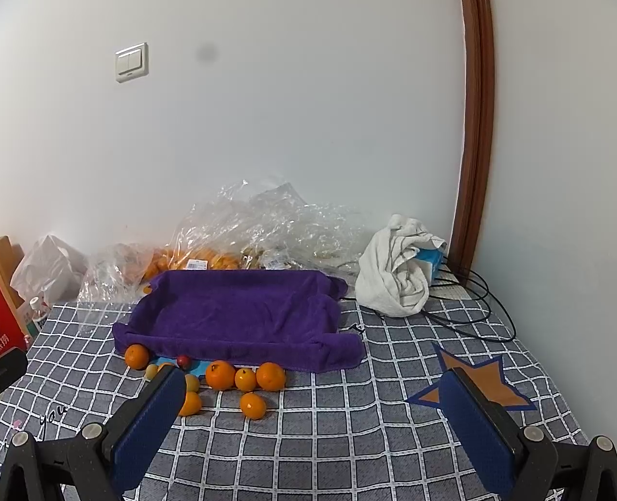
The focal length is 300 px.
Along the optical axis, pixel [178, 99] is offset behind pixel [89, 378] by 21.7 cm.
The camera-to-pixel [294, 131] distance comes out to 62.5 cm.
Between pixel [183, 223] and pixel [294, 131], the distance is 32.4 cm.
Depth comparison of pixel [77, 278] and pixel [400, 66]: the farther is pixel [77, 278].
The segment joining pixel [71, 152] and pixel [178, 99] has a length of 35.0 cm.
